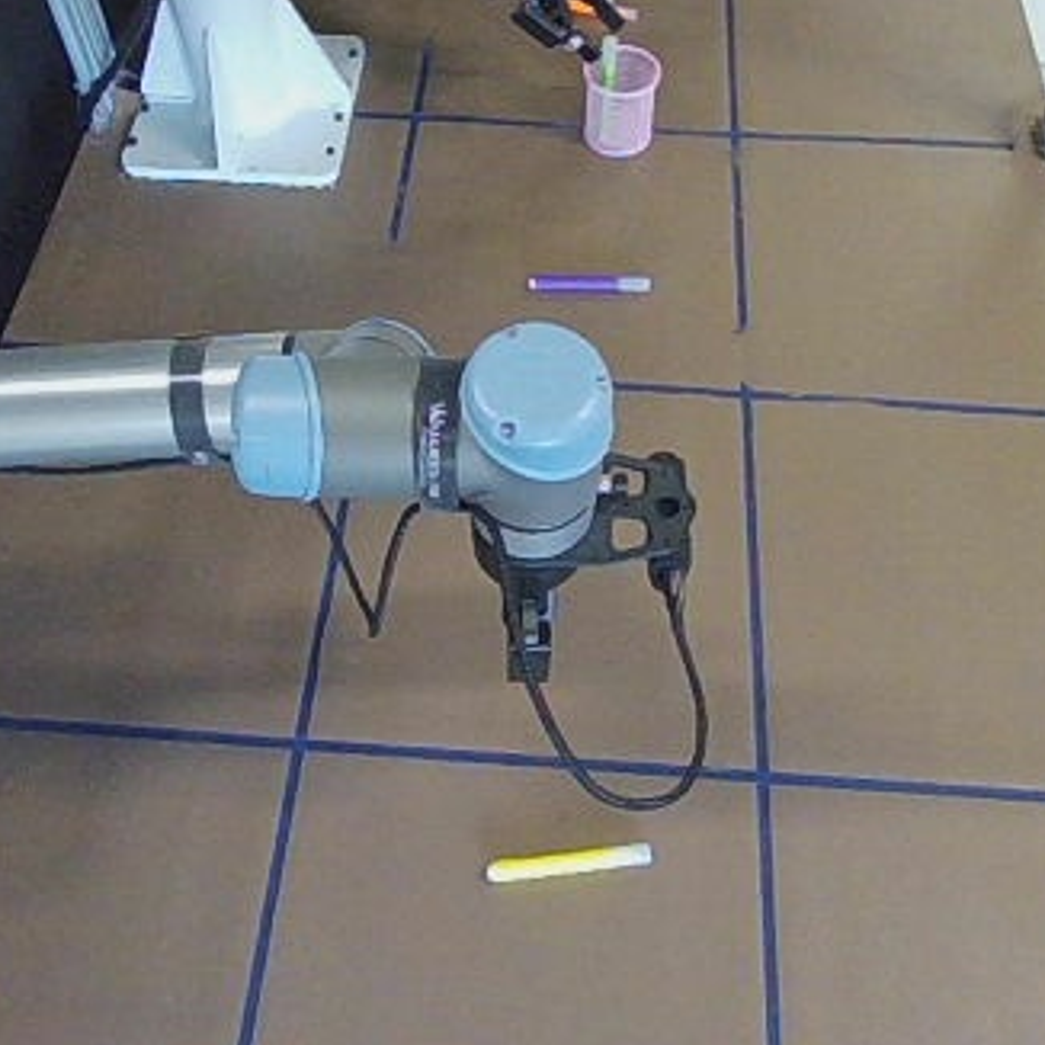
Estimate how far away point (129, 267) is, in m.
1.341
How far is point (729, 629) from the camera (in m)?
1.084
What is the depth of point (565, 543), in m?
0.686
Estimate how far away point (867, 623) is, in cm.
108.8
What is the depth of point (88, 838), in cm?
97.8
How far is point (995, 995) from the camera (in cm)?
91.0
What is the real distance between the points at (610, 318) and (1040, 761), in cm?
60.1
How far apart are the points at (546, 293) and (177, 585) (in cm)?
49.9
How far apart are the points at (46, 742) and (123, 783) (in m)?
0.082
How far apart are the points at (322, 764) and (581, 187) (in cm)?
73.5
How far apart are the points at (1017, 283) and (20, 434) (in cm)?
106.1
